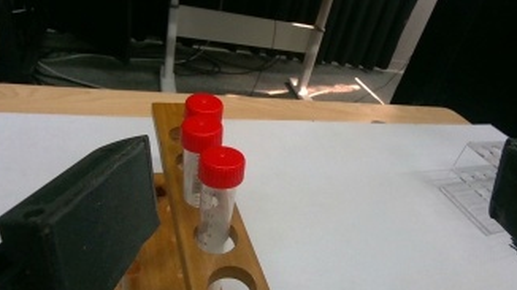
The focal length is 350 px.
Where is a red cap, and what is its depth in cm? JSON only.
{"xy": [221, 159], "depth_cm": 15.3}
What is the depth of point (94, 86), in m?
1.559
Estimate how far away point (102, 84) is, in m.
1.583
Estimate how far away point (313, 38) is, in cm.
184.4
